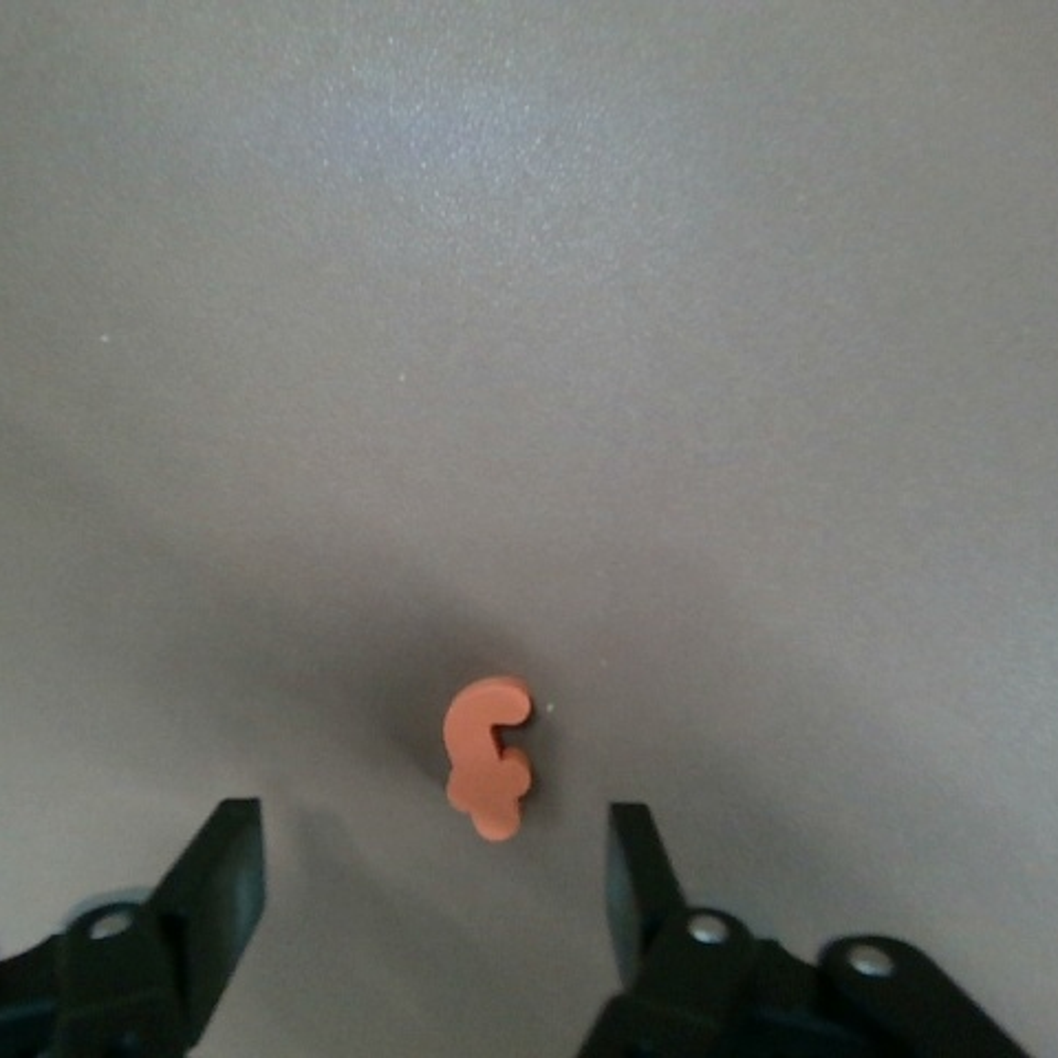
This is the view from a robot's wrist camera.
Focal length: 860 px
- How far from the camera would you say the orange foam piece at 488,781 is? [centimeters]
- 16.7 cm.
